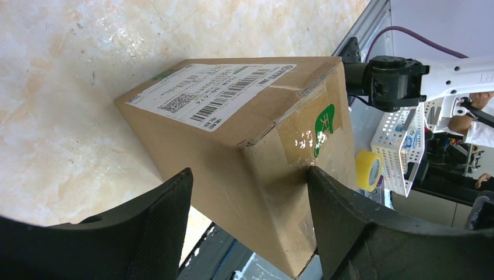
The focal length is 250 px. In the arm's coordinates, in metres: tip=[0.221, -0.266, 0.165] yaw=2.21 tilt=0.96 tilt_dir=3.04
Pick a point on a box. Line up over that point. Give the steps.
Box: at (233, 140)
Going straight down, the gripper lands at: (251, 172)
Gap right in the picture ≈ -0.024 m
Gap up in the picture ≈ 0.025 m
Picture right, in the arm's axes = (cos(yaw), sin(yaw)) = (cos(2.21), sin(2.21)) = (-0.597, 0.803)
Picture up, in the arm's axes = (-sin(yaw), cos(yaw)) = (-0.803, -0.597)
Move = gap right × picture right + gap up × picture up = -0.024 × (-0.597, 0.803) + 0.025 × (-0.803, -0.597) = (-0.006, -0.034) m
Goal = tip + move = (0.221, -0.266) + (-0.006, -0.034) = (0.215, -0.300) m
Distance to move = √((-0.006)² + (-0.034)²) = 0.035 m
Lined up already (within 0.02 m)? 0.035 ≥ 0.02, so no
